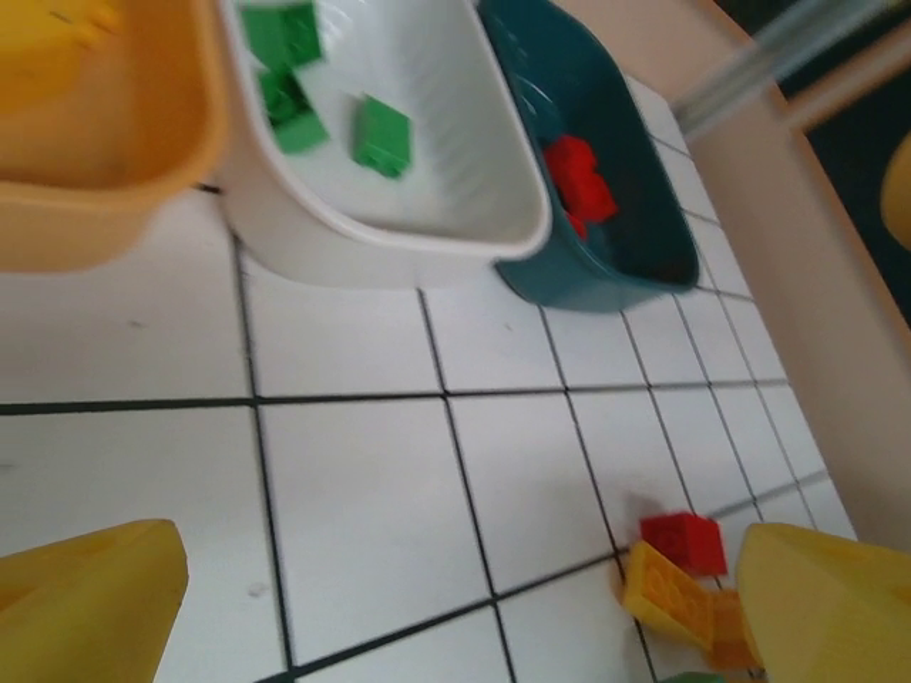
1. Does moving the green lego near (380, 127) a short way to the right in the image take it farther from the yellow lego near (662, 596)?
no
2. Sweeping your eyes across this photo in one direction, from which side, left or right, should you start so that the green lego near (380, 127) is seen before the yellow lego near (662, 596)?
left
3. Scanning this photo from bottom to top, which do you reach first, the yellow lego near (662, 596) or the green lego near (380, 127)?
the yellow lego
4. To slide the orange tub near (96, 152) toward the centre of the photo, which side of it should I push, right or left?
left
